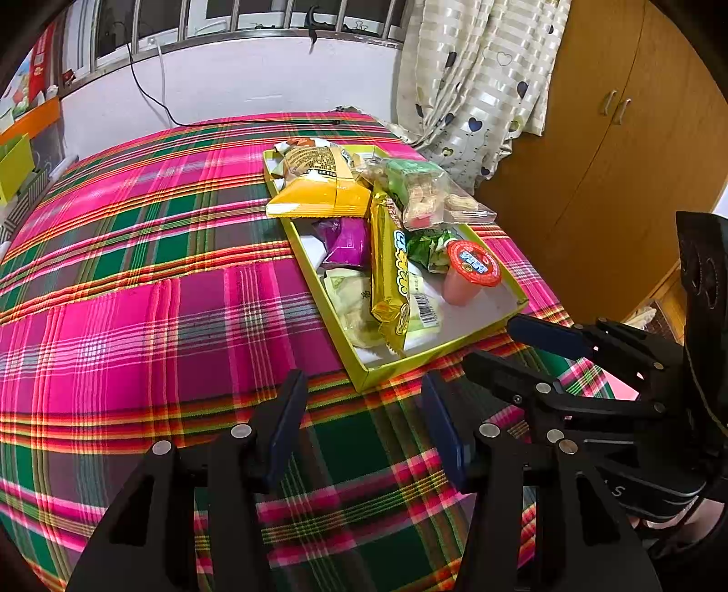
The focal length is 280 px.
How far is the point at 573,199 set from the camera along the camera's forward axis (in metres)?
0.664

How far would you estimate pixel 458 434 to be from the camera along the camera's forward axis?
2.90 inches

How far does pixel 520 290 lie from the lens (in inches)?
8.01

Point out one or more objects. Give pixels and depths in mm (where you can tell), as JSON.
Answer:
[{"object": "wooden wardrobe", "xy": [614, 136]}, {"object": "plaid tablecloth", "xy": [136, 296], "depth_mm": 174}]

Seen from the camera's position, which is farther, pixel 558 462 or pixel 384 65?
pixel 384 65

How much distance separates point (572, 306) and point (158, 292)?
107.0cm

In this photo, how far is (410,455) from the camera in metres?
0.148

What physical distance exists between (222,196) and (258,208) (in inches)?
2.12

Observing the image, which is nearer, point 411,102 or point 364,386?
point 364,386

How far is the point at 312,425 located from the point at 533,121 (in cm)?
107.3

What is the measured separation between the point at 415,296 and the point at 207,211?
0.225 meters

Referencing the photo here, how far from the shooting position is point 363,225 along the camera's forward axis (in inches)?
8.21

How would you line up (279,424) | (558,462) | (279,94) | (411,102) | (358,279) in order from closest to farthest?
(558,462), (279,424), (358,279), (279,94), (411,102)

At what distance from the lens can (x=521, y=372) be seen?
113 mm

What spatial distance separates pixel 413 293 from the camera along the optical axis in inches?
7.83

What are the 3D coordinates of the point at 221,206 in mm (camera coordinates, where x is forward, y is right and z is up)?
(257, -148, 105)

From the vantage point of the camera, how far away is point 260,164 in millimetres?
325

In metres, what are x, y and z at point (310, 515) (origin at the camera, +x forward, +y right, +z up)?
(0.118, -0.027, -0.112)
